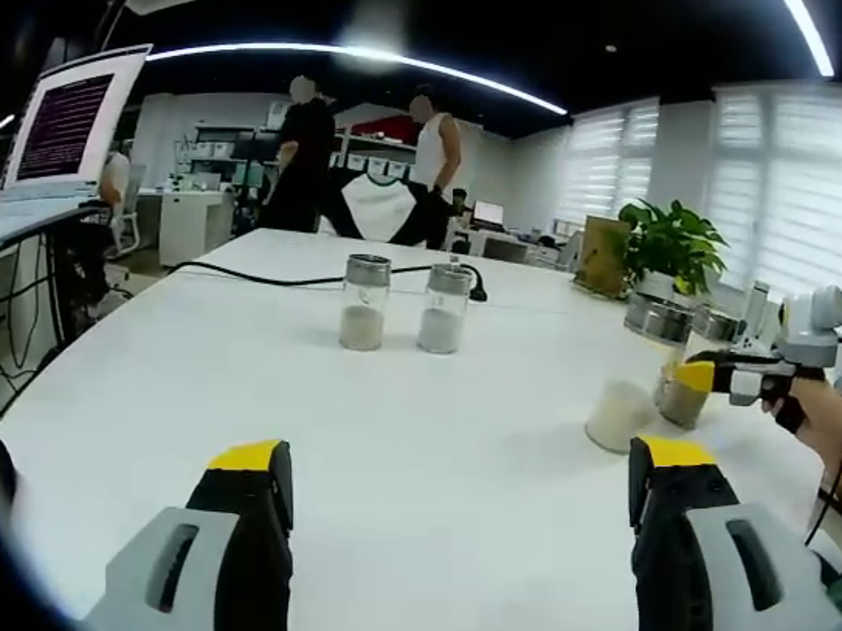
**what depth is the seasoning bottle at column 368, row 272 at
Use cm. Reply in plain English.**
Along the camera's viewing axis, the seasoning bottle at column 368, row 272 is 29.2 centimeters out.

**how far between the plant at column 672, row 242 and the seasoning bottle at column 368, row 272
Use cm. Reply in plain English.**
Going straight from the plant at column 672, row 242 to the seasoning bottle at column 368, row 272 covers 85.2 centimeters.

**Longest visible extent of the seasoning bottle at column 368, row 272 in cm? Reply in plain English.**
The length of the seasoning bottle at column 368, row 272 is about 9.1 centimeters.

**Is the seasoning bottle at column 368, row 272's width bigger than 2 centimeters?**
yes

